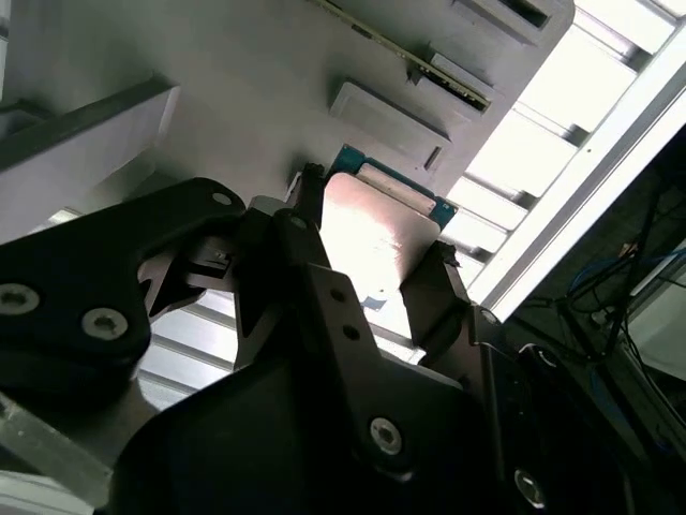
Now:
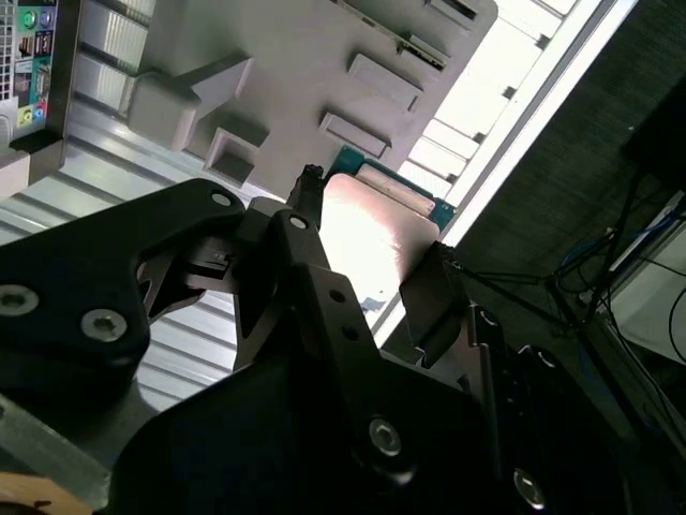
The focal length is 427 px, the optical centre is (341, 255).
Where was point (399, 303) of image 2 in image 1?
hidden
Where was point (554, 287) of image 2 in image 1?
[566, 308]
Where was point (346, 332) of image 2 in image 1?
on the gripper
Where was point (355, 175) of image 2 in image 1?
moved
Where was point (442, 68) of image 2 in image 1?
[483, 106]
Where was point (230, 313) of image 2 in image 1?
hidden
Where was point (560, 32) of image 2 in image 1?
[671, 46]
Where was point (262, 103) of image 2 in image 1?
[199, 154]
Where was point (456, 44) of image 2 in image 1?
[504, 67]
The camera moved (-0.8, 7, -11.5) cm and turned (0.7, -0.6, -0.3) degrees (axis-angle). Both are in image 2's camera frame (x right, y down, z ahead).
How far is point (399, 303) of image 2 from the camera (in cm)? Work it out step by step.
In image 1: hidden, so can't triangulate
Depth by eye ≈ 43.6 cm
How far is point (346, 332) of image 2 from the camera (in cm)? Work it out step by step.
In image 1: it moves with the camera, so can't triangulate
Depth by eye ≈ 7.9 cm
